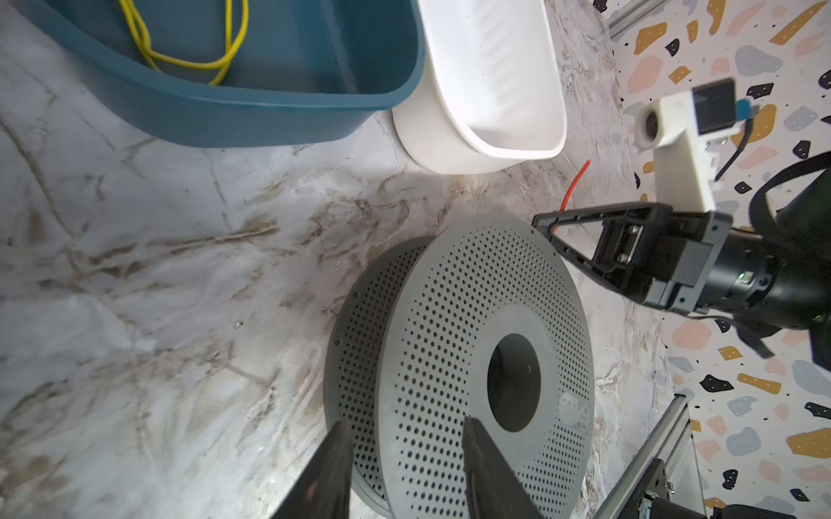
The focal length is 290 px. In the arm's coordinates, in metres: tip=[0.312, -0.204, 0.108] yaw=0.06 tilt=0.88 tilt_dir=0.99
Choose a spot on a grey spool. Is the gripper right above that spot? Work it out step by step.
Grey spool: pixel (356, 337)
Where the gripper would land: (310, 395)
Error right in the image ≈ 0.024 m
Error up in the image ≈ 0.031 m
Image right, in the arm's axes = (cos(yaw), sin(yaw)) = (cos(0.06), sin(0.06)) = (0.998, 0.060)
Image up, in the arm's axes = (-sin(yaw), cos(yaw)) = (-0.060, 0.998)
Move = error right · image right + error up · image up = 0.024 · (0.998, 0.060) + 0.031 · (-0.060, 0.998) = (0.022, 0.032) m
Target = tip + move = (0.312, -0.204) + (0.022, 0.032) = (0.334, -0.172) m
Distance to move = √(0.022² + 0.032²) = 0.039 m
Lined up (within 0.02 m)? 0.039 ≥ 0.02, so no
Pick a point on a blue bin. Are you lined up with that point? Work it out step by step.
Blue bin: pixel (330, 58)
Where the gripper would land: (310, 395)
Error right in the image ≈ -0.004 m
Error up in the image ≈ 0.206 m
Image right, in the arm's axes = (cos(yaw), sin(yaw)) = (cos(0.06), sin(0.06)) = (0.998, 0.060)
Image up, in the arm's axes = (-sin(yaw), cos(yaw)) = (-0.060, 0.998)
Move = error right · image right + error up · image up = -0.004 · (0.998, 0.060) + 0.206 · (-0.060, 0.998) = (-0.016, 0.205) m
Target = tip + move = (0.312, -0.204) + (-0.016, 0.205) = (0.296, 0.001) m
Distance to move = √((-0.016)² + 0.205²) = 0.206 m
Lined up (within 0.02 m)? 0.206 ≥ 0.02, so no
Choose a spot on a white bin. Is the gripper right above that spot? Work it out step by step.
White bin: pixel (480, 117)
Where the gripper would land: (310, 395)
Error right in the image ≈ 0.153 m
Error up in the image ≈ 0.234 m
Image right, in the arm's axes = (cos(yaw), sin(yaw)) = (cos(0.06), sin(0.06)) = (0.998, 0.060)
Image up, in the arm's axes = (-sin(yaw), cos(yaw)) = (-0.060, 0.998)
Move = error right · image right + error up · image up = 0.153 · (0.998, 0.060) + 0.234 · (-0.060, 0.998) = (0.139, 0.243) m
Target = tip + move = (0.312, -0.204) + (0.139, 0.243) = (0.451, 0.039) m
Distance to move = √(0.139² + 0.243²) = 0.280 m
Lined up (within 0.02 m)? 0.280 ≥ 0.02, so no
